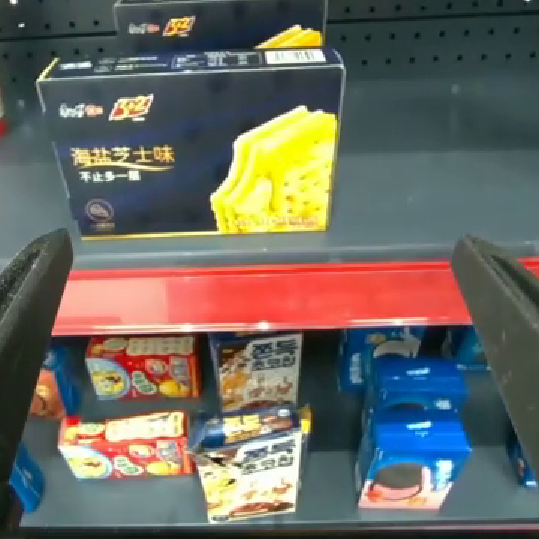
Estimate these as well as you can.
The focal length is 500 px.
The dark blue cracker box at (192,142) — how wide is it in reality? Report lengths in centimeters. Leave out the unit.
10.4
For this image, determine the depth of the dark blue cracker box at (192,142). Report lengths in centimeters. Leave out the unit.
27.2
